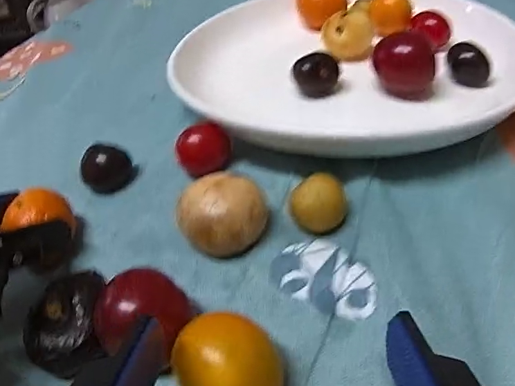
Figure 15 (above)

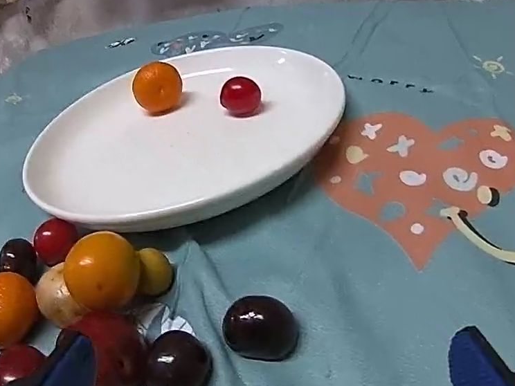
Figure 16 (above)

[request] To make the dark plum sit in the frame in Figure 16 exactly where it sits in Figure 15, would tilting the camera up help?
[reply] no
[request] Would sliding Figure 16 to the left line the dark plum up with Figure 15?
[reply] yes
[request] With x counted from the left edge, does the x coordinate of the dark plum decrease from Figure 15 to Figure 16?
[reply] no
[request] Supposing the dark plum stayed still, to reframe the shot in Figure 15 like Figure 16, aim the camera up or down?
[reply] up
